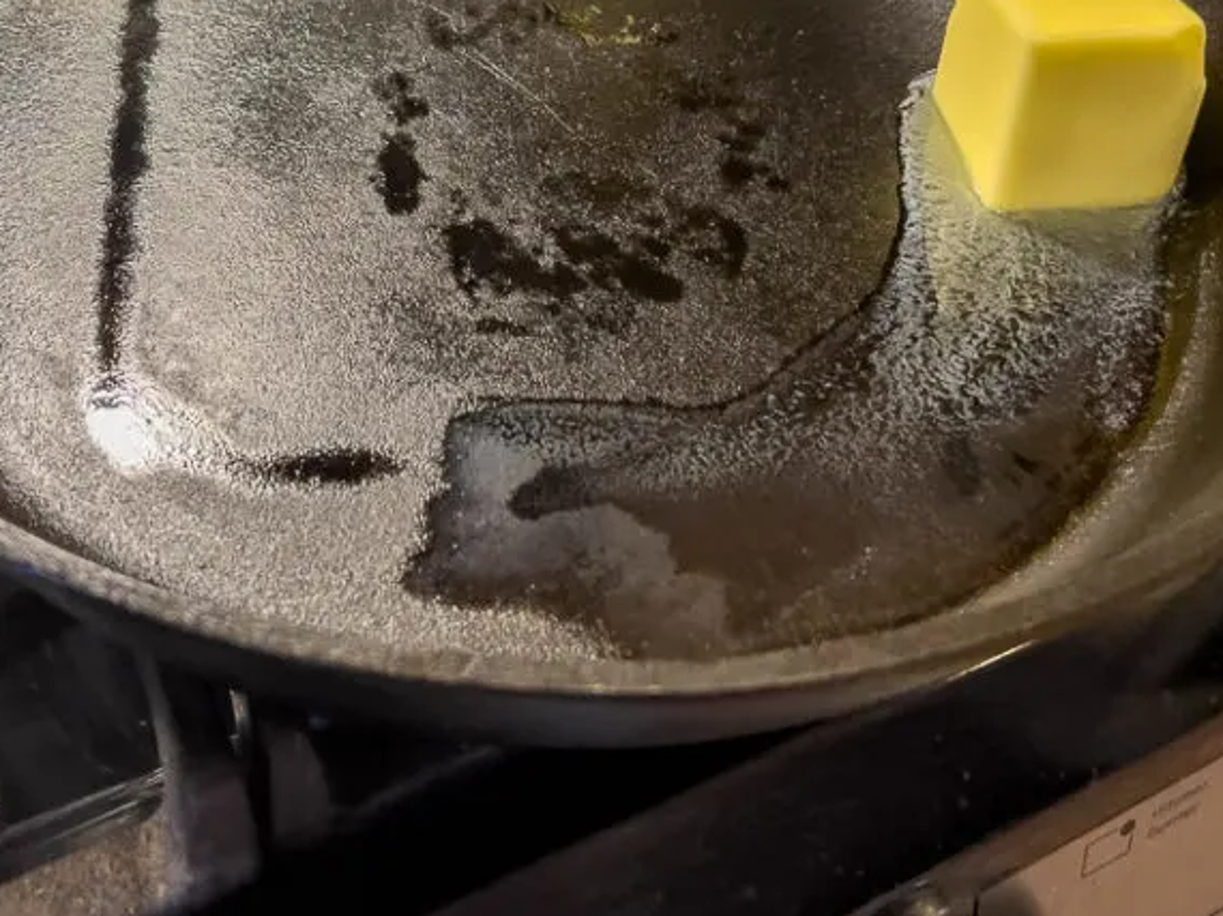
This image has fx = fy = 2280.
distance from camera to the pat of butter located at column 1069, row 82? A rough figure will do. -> Its depth is about 0.35 m.
